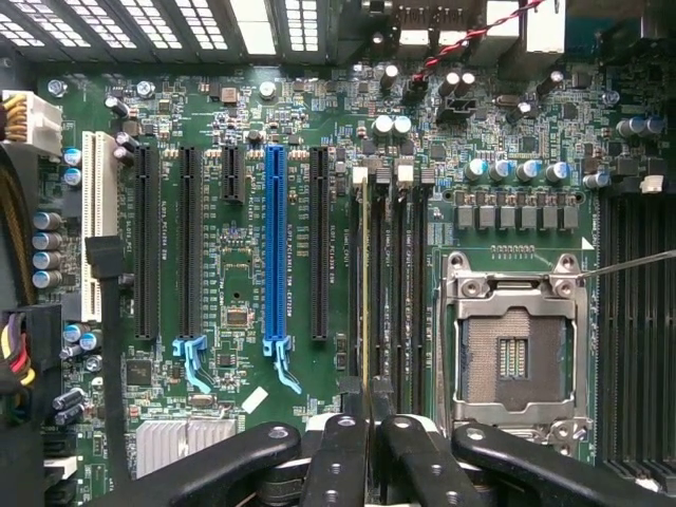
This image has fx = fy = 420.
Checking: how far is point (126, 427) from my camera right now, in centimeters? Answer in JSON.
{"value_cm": 20.0}
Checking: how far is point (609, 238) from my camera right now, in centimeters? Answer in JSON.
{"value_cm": 20.5}
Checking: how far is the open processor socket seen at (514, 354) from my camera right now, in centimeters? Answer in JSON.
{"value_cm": 20.4}
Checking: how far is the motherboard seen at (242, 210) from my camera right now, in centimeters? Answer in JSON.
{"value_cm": 20.2}
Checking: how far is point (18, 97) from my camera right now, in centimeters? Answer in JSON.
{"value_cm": 17.3}
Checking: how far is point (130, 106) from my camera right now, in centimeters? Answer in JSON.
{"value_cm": 20.0}
